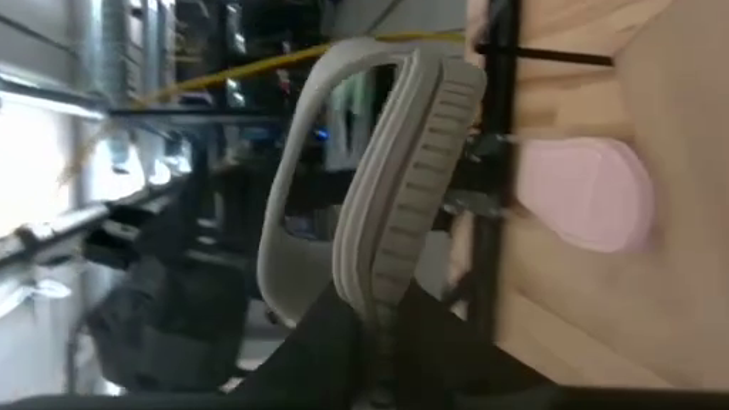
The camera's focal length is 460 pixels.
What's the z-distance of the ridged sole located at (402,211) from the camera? 4 inches from the camera.
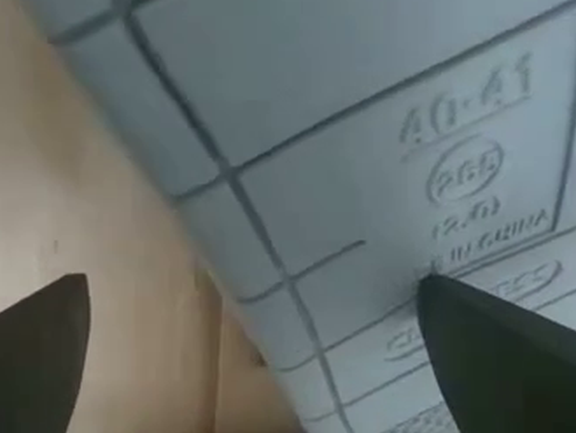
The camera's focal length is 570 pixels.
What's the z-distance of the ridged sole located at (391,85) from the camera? 3 inches from the camera.
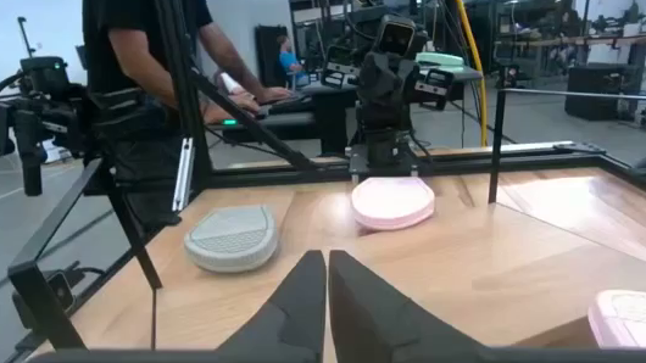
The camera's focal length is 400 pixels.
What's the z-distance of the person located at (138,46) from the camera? 36 inches from the camera.
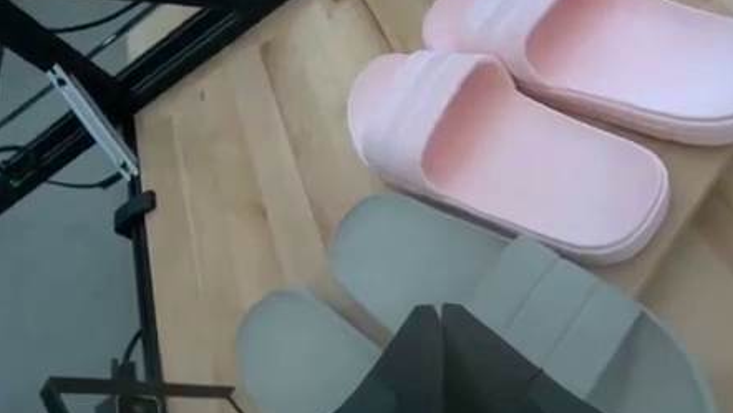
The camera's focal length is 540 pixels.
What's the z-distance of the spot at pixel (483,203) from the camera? 14 inches from the camera.
